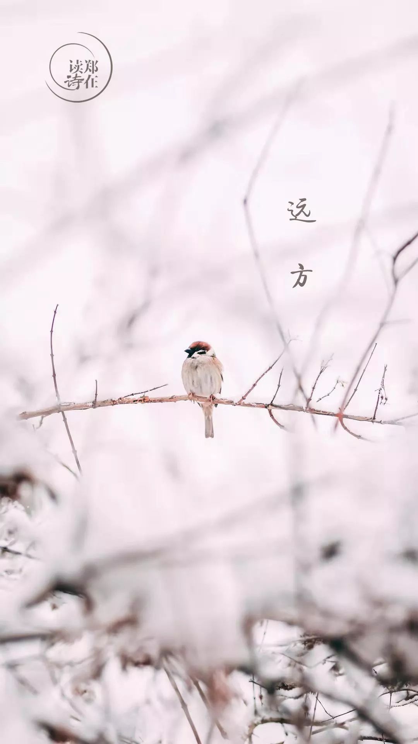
The camera sees the horizontal branch located at (199, 398) at a depth of 79.5 centimetres.
The camera sees the small bird at a depth of 85.3 centimetres.
The camera sees the point at (180, 300) at a depth of 81.2 centimetres.
The camera sees the point at (247, 630) at a depth of 73.6 centimetres.
The camera sees the point at (234, 607) at a depth of 74.2 centimetres.
The camera sees the point at (112, 31) at a depth of 82.2 centimetres.
